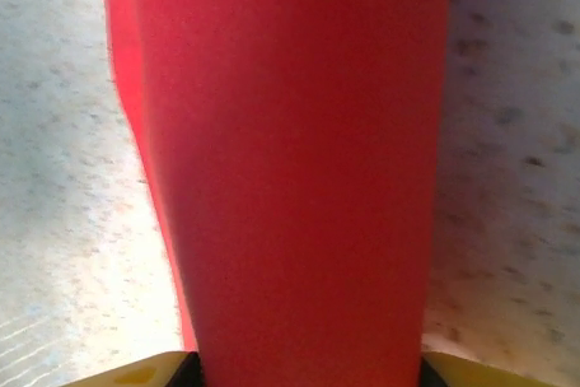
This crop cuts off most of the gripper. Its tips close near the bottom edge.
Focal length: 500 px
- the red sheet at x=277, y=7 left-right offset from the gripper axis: Left by 0.003 metres
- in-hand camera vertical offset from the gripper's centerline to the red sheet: Up by 0.066 metres
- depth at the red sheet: 0.059 metres
